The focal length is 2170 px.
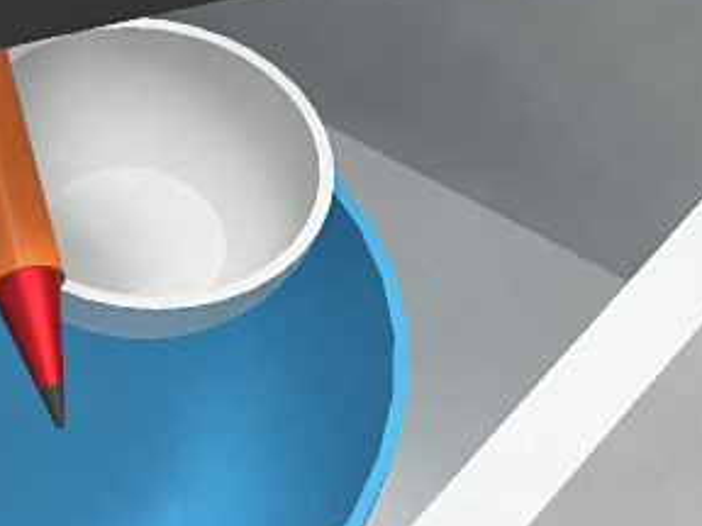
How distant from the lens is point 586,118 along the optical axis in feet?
1.747

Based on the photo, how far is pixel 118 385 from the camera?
54.4cm

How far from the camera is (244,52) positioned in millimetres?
494

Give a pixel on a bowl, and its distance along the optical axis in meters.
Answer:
(169, 174), 0.506 meters

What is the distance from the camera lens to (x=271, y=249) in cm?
48.5

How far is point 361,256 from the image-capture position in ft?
1.604

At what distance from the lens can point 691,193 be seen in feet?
1.726

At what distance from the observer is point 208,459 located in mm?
527

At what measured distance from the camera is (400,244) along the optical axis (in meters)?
0.578
